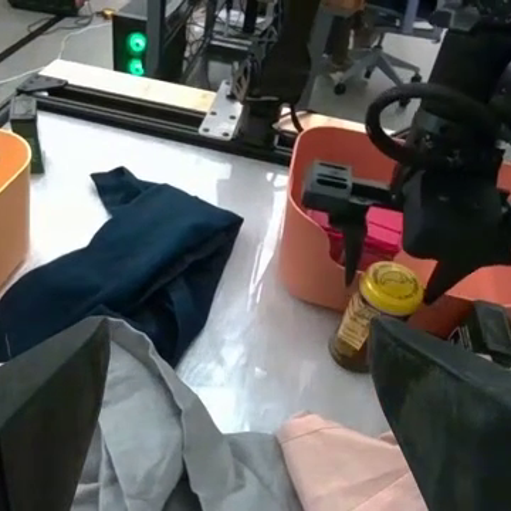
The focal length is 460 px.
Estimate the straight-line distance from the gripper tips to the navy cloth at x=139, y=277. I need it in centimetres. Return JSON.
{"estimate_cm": 34.1}
